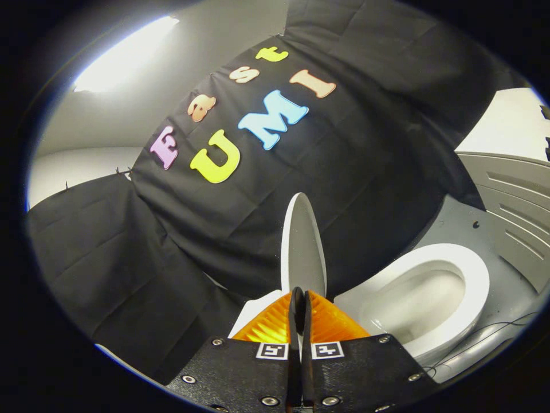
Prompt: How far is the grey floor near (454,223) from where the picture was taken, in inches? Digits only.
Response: 31.4

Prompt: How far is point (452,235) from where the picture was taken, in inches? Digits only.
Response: 29.7

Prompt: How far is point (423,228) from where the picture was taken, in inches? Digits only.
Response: 39.2

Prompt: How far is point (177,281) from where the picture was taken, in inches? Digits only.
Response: 37.7

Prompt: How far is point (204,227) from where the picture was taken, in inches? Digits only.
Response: 42.7

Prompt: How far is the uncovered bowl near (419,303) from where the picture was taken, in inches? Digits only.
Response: 10.8

